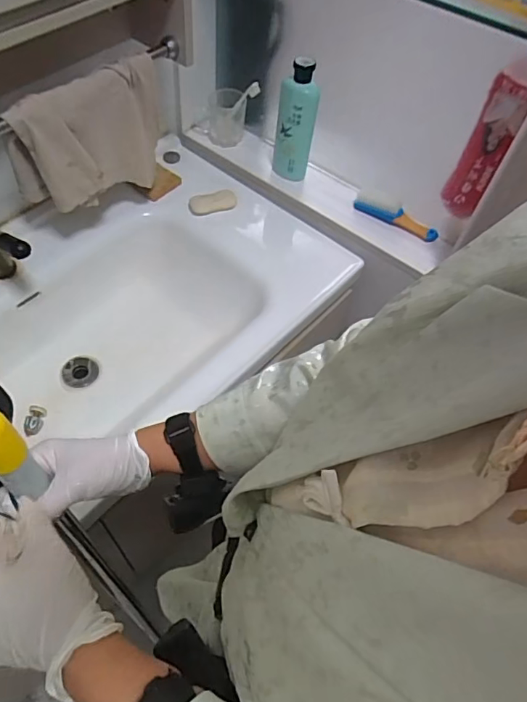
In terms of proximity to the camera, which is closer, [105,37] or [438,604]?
[438,604]

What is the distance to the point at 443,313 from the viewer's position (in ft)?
0.866

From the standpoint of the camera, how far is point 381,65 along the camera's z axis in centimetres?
86.6

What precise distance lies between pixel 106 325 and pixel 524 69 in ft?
2.454

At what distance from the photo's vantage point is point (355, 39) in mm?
811

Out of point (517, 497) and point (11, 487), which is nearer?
point (517, 497)

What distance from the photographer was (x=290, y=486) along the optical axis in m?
0.301

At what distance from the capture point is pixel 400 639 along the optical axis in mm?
208

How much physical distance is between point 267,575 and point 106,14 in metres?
0.691

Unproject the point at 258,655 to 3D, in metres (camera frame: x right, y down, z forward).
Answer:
(-0.003, 0.168, 0.271)

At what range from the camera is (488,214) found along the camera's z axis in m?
0.683

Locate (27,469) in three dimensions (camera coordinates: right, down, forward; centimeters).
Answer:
(-19.4, 9.7, 39.3)

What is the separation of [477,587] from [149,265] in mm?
801

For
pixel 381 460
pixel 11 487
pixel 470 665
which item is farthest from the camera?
pixel 11 487

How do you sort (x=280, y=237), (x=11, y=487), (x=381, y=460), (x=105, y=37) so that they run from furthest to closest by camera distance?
1. (x=280, y=237)
2. (x=105, y=37)
3. (x=11, y=487)
4. (x=381, y=460)

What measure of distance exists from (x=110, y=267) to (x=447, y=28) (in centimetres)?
68.7

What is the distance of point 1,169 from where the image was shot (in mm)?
783

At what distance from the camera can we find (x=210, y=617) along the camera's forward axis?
0.442 meters

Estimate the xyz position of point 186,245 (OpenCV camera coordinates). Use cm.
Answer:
(-14.5, -19.3, 91.0)

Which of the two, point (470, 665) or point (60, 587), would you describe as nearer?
point (470, 665)

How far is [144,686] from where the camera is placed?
0.986ft

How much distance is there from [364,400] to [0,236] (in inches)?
25.15

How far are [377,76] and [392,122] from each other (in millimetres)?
98
